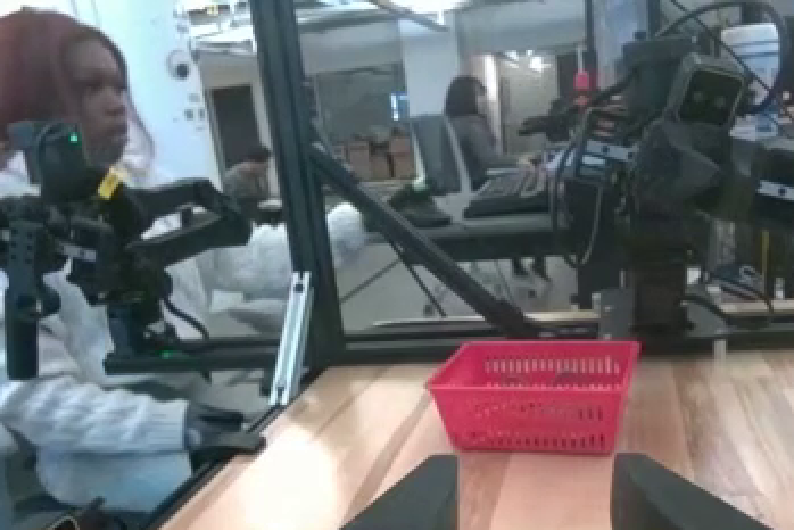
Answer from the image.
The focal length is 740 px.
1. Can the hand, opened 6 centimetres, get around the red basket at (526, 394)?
No
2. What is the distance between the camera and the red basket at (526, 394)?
0.539 metres
